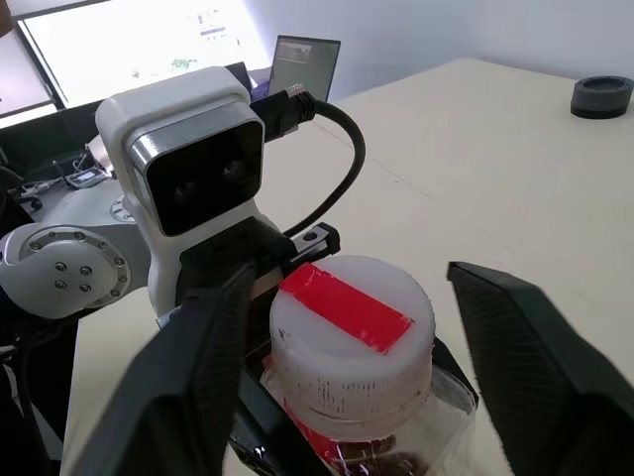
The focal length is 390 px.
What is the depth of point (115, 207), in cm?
20.4
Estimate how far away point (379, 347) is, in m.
0.086
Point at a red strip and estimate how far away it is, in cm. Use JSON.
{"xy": [370, 321], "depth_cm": 9.0}
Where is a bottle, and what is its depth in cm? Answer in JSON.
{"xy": [351, 372], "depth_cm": 8.3}
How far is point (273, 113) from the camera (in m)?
0.140
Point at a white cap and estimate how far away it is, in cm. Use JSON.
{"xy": [351, 392], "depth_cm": 8.3}
